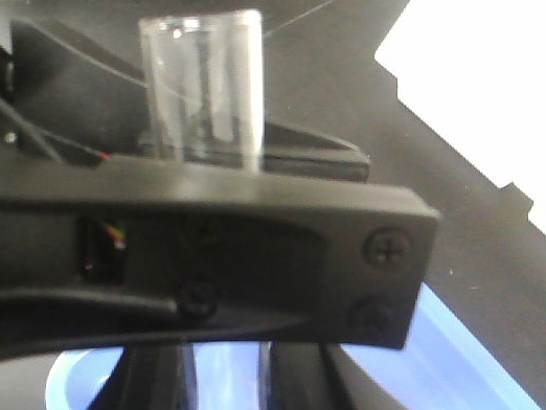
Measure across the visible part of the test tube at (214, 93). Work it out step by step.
Physical size ≈ 2.0 cm
Endpoints: (149, 100), (262, 89)
Apparent size = √((262 − 149)² + (100 − 89)²) = 114 px
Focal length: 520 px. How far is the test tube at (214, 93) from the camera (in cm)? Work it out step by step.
Distance = focal length × physical size ÷ apparent size = 520 × 2.0 ÷ 114 = 9.1 cm
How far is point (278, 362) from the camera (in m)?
0.092
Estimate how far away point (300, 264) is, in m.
0.066
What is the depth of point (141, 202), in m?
0.063
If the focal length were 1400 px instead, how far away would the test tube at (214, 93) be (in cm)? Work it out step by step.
Distance = focal length × physical size ÷ apparent size = 1400 × 2.0 ÷ 114 = 24.6 cm
